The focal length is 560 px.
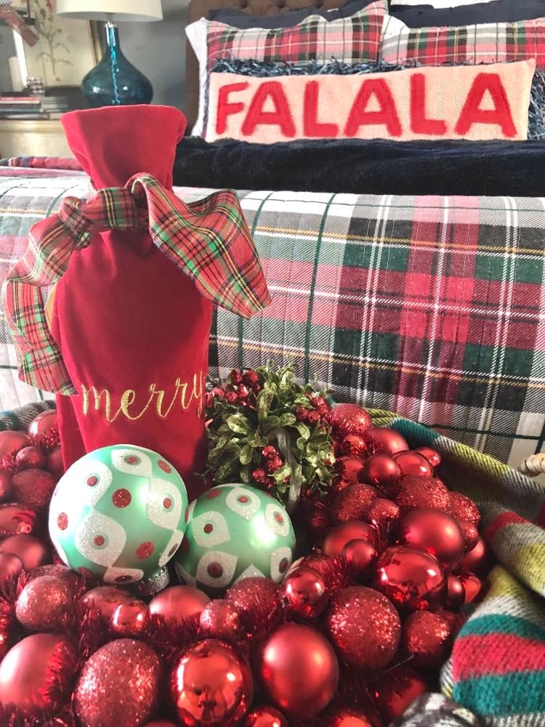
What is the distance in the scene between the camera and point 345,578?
1.49 ft

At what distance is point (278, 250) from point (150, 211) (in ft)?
1.41

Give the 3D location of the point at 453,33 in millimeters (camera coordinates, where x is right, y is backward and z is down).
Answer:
(545, -1681, -990)

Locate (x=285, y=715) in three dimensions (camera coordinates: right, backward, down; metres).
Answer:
(0.01, -0.37, 0.23)

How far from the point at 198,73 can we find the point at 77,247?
6.97ft

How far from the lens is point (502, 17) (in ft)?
5.79

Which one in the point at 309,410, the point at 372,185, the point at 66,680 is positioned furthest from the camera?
the point at 372,185

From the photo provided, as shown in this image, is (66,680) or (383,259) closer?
(66,680)

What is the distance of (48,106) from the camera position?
257 centimetres

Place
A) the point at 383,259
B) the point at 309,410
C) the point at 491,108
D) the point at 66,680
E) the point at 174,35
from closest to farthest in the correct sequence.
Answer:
the point at 66,680 → the point at 309,410 → the point at 383,259 → the point at 491,108 → the point at 174,35

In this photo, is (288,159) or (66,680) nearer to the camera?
(66,680)

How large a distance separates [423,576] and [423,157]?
81 cm

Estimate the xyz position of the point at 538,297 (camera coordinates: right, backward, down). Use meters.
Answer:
(0.34, -0.72, -0.08)

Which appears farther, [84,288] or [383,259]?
[383,259]

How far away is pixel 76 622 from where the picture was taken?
1.33ft

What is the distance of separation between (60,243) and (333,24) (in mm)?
1746

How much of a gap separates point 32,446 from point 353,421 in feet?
1.22

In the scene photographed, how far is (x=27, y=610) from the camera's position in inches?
16.0

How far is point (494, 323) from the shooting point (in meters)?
0.73

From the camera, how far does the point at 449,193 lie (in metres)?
0.99

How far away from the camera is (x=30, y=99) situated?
2557 millimetres

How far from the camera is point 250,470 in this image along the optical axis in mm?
568

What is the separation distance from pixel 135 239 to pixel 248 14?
2.12 m
